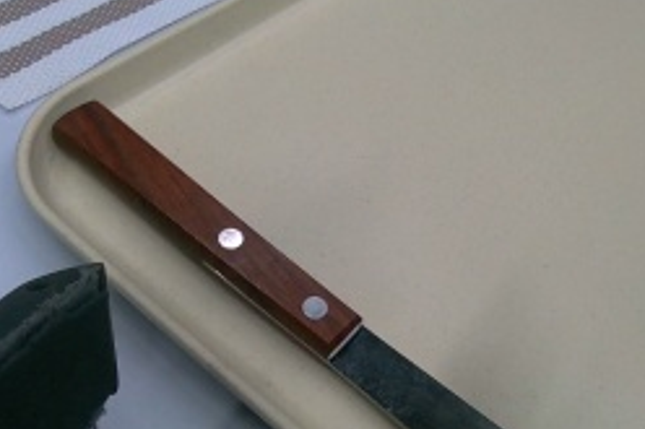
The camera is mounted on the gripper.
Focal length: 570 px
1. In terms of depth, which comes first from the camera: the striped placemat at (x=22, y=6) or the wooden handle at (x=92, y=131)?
the wooden handle
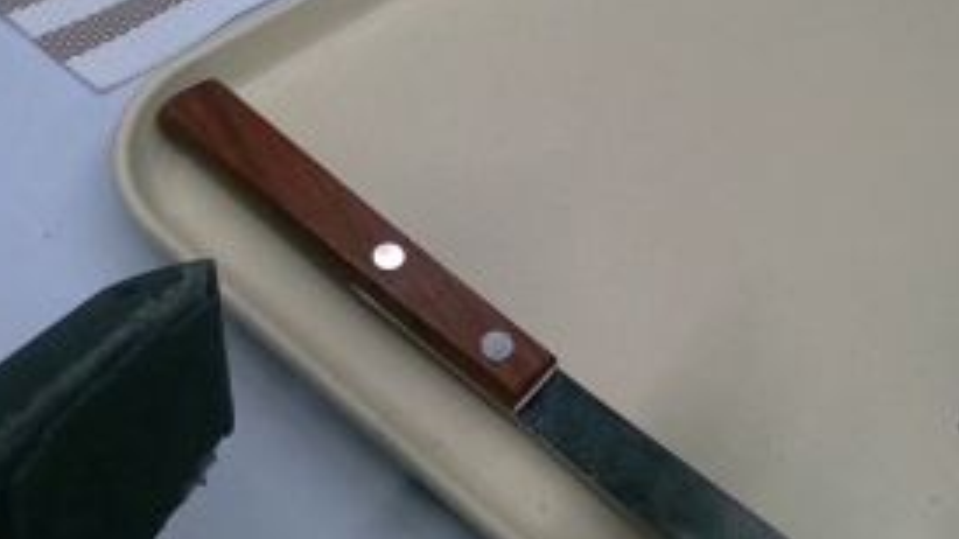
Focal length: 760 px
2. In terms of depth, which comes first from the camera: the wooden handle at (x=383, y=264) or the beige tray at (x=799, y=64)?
the wooden handle
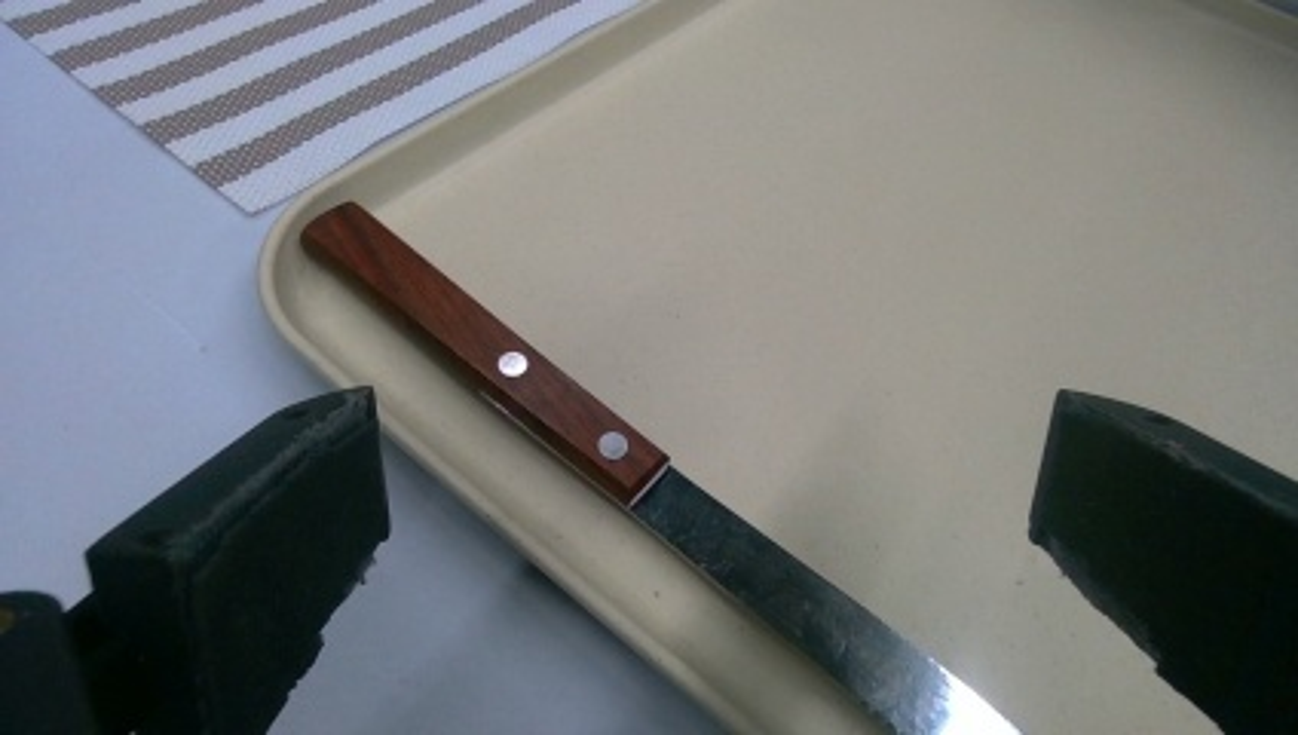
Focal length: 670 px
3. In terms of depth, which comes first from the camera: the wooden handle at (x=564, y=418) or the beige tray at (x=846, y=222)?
the wooden handle
